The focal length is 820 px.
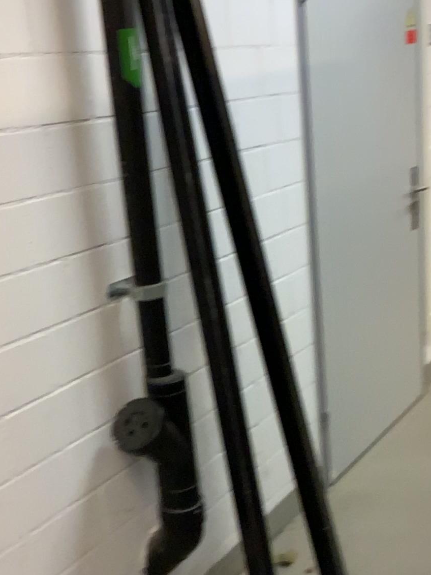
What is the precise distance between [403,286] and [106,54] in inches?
81.9

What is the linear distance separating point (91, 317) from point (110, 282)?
0.32ft

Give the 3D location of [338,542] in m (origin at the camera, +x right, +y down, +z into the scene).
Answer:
(0.42, 0.87, 2.75)

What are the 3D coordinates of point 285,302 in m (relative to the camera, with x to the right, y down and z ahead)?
(0.24, 0.05, 2.78)

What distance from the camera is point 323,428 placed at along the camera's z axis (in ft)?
9.99

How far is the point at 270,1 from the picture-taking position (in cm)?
259

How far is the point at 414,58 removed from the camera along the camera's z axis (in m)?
3.64

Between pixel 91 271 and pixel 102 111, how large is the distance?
0.38m

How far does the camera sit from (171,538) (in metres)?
2.22

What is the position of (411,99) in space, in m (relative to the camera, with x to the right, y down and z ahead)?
(0.86, -0.82, 3.63)

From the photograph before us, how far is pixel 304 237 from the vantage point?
9.28ft

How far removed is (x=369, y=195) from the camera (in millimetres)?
3261

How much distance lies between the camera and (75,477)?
1.95 meters

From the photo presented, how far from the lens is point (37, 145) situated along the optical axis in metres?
1.80

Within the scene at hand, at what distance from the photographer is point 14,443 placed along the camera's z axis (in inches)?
70.0
